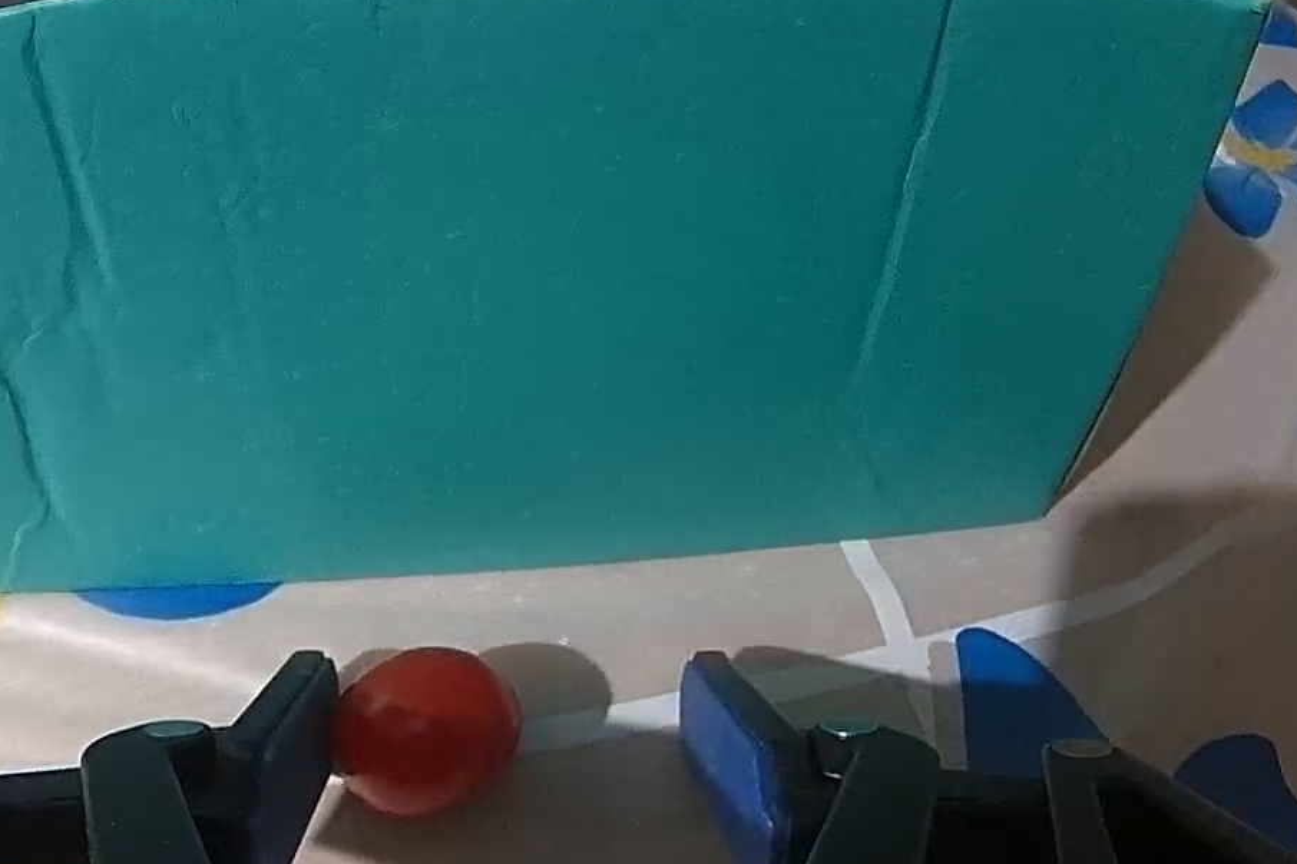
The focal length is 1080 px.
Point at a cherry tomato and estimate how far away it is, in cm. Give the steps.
Pixel: (426, 728)
Endpoints: (348, 779), (500, 680)
Apparent size = sqrt((500 - 348)^2 + (779 - 680)^2) = 181 px
Actual size: about 2.5 cm
Depth = focal length * actual size / apparent size = 1080 * 2.5 / 181 = 14.9 cm
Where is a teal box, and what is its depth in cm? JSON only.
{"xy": [211, 146], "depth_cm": 11.5}
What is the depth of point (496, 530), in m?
0.174
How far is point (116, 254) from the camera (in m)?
0.125
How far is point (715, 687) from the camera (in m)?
0.125
